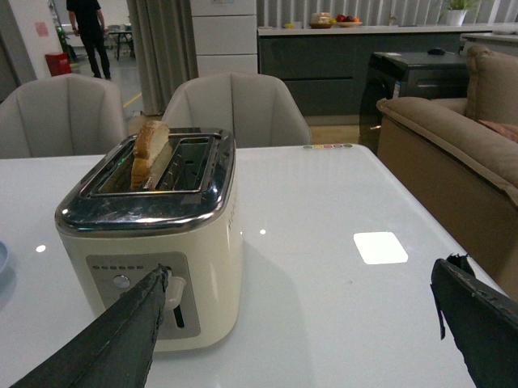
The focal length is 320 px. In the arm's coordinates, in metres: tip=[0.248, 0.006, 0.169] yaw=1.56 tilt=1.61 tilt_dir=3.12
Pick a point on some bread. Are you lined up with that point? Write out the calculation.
Bread: pixel (151, 149)
Going straight down, the gripper lands: below the image
Offset right in the image ≈ -0.124 m
Offset up in the image ≈ 0.248 m
Image right, in the arm's axes = (cos(yaw), sin(yaw)) = (cos(1.56), sin(1.56)) = (0.011, 1.000)
Image up, in the arm's axes = (-sin(yaw), cos(yaw)) = (-1.000, 0.011)
Move = offset right × image right + offset up × image up = -0.124 × (0.011, 1.000) + 0.248 × (-1.000, 0.011) = (-0.249, -0.121) m
Target = tip + move = (0.248, 0.006) + (-0.249, -0.121) = (-0.001, -0.115) m
Length of the move = √((-0.249)² + (-0.121)²) = 0.277 m
Lined up (within 0.02 m)? 0.277 ≥ 0.02, so no
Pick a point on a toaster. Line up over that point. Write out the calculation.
Toaster: pixel (119, 232)
Going straight down, the gripper lands: below the image
Offset right in the image ≈ -0.121 m
Offset up in the image ≈ 0.134 m
Image right, in the arm's axes = (cos(yaw), sin(yaw)) = (cos(1.56), sin(1.56)) = (0.011, 1.000)
Image up, in the arm's axes = (-sin(yaw), cos(yaw)) = (-1.000, 0.011)
Move = offset right × image right + offset up × image up = -0.121 × (0.011, 1.000) + 0.134 × (-1.000, 0.011) = (-0.135, -0.120) m
Target = tip + move = (0.248, 0.006) + (-0.135, -0.120) = (0.113, -0.114) m
Length of the move = √((-0.135)² + (-0.120)²) = 0.181 m
Lined up already (within 0.02 m)? 0.181 ≥ 0.02, so no
